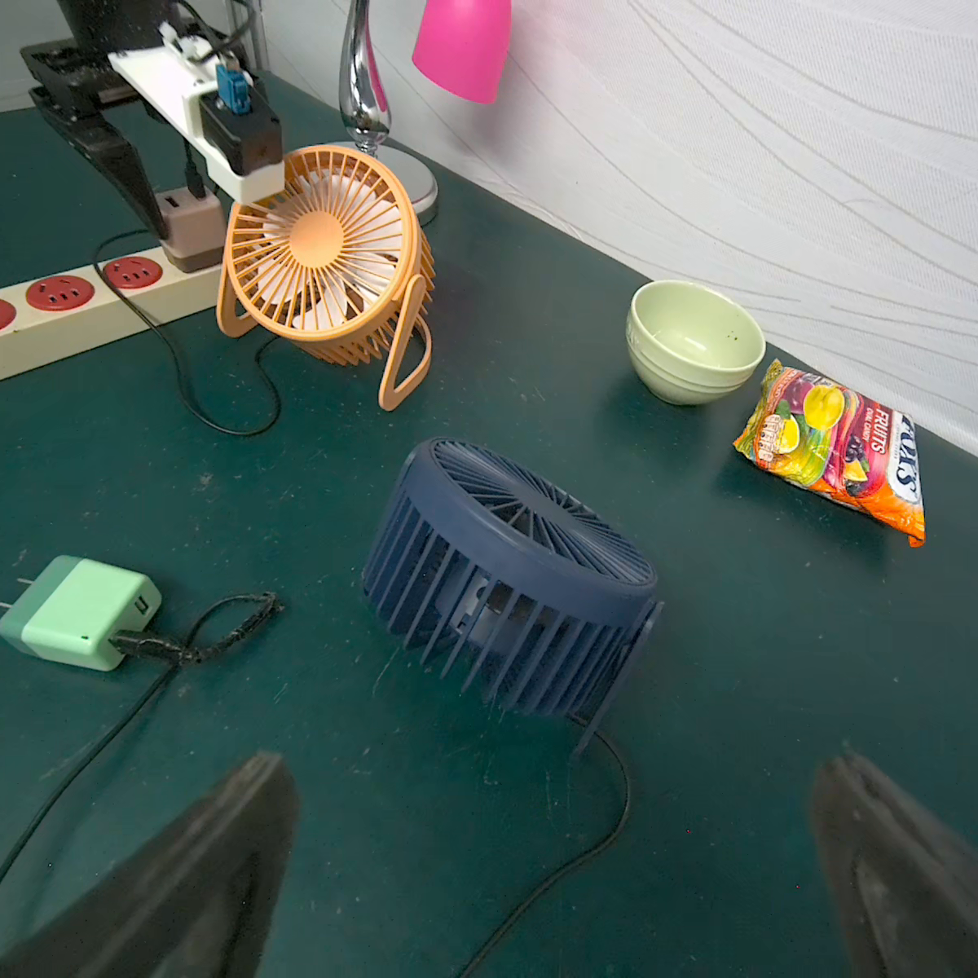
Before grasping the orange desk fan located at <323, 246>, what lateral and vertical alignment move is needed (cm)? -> 15.4 cm left, then 5.4 cm up
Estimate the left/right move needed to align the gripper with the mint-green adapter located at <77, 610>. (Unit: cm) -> 22.5 cm left
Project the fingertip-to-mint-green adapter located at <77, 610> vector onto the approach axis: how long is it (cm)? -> 14.2 cm
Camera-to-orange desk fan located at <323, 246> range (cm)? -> 37.2 cm
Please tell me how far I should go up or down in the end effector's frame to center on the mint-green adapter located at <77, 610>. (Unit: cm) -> 7.9 cm down
